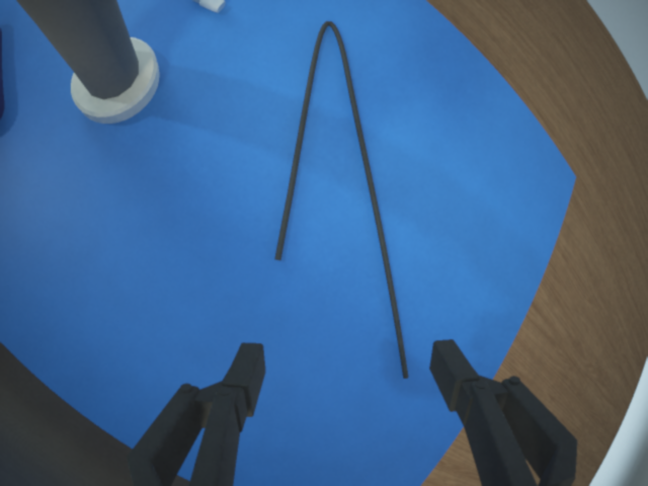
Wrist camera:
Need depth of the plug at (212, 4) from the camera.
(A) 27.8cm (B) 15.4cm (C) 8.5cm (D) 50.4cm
(A) 27.8cm
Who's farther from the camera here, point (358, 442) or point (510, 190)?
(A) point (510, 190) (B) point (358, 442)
(A) point (510, 190)
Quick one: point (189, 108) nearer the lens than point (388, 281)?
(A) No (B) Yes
(B) Yes
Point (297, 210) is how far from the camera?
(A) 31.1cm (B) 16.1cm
(A) 31.1cm
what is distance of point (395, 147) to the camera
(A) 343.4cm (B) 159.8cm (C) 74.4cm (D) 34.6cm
(D) 34.6cm
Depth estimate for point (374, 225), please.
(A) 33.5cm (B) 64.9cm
(A) 33.5cm
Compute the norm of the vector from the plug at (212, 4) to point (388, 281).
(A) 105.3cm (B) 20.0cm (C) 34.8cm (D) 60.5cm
(C) 34.8cm
